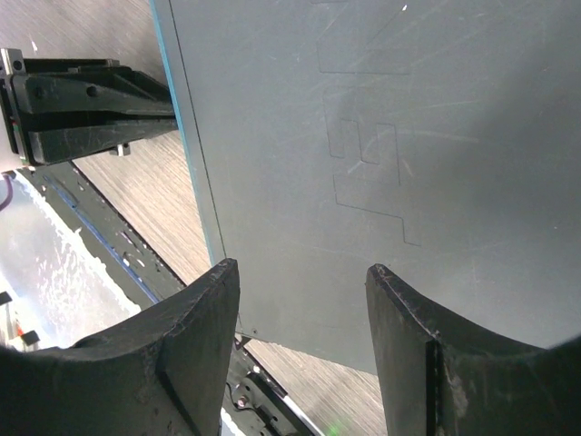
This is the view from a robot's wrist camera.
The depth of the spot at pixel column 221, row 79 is 0.239 meters.
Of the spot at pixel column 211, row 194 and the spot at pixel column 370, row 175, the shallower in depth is the spot at pixel column 370, row 175.
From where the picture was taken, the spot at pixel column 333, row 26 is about 0.186 meters away.
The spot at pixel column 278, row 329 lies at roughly 0.283 meters from the camera.
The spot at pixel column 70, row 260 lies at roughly 0.582 meters from the camera.
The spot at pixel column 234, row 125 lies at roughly 0.245 meters from the camera.
